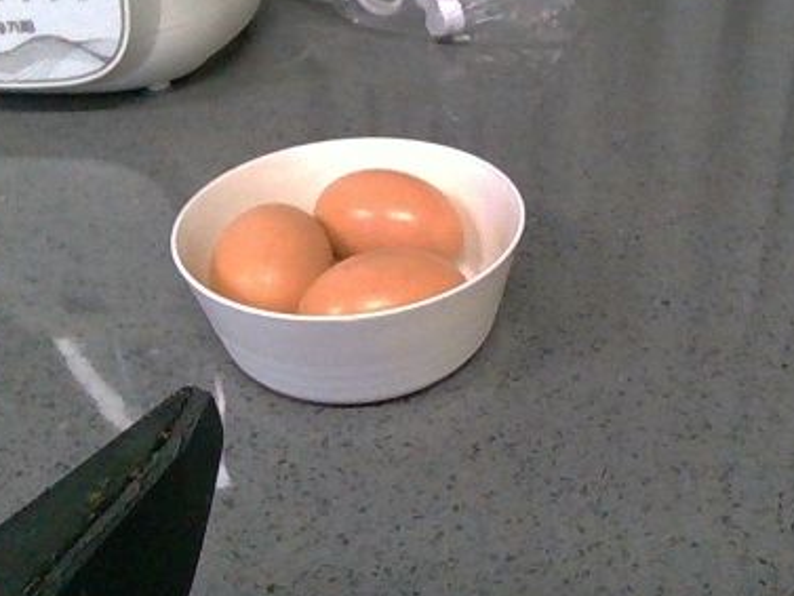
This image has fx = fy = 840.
When the topmost orange-brown egg @ (380,207) and the round white bowl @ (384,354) are compared by distance to the fingertips, the closer is the round white bowl.
